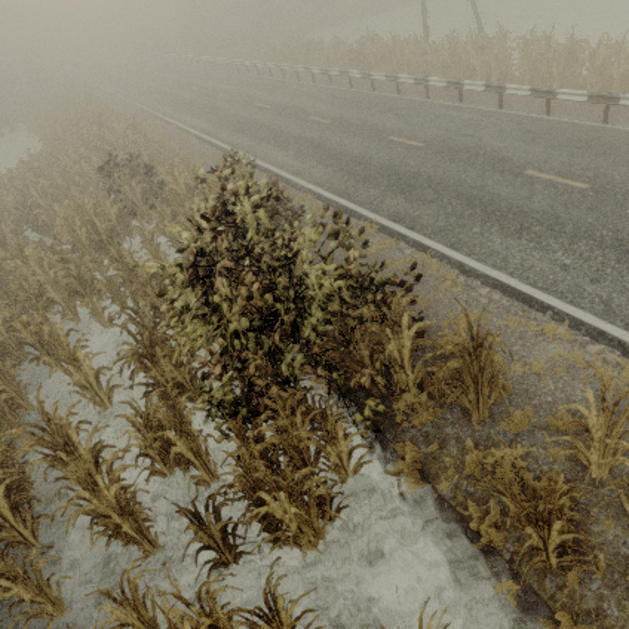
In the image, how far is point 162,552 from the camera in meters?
6.81

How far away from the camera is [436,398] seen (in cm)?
711

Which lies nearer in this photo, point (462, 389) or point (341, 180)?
point (462, 389)

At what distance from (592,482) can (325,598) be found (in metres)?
3.54

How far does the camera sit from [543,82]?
17.0 m

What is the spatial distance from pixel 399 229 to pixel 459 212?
4.73 feet

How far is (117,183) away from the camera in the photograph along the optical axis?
55.5ft

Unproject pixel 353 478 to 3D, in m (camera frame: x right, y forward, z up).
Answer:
(0.59, 6.78, -2.38)

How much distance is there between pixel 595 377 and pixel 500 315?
2005mm

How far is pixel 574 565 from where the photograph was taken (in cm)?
472

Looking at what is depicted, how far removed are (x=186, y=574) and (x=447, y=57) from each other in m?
19.9

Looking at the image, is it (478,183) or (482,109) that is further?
(482,109)

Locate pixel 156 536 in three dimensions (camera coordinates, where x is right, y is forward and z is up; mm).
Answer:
(-2084, 6531, -2986)

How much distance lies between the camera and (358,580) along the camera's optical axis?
5777 millimetres

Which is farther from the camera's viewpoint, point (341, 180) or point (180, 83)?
point (180, 83)

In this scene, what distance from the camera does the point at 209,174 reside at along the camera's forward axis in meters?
10.8

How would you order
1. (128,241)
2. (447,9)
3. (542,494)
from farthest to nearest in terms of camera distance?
(447,9), (128,241), (542,494)

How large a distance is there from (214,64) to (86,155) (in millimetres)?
26689

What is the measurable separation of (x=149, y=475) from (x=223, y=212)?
4078mm

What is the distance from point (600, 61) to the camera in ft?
47.8

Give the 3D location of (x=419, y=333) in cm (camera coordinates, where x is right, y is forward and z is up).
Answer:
(159, 699, -29)

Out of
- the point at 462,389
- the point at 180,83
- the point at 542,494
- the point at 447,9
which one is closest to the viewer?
the point at 542,494
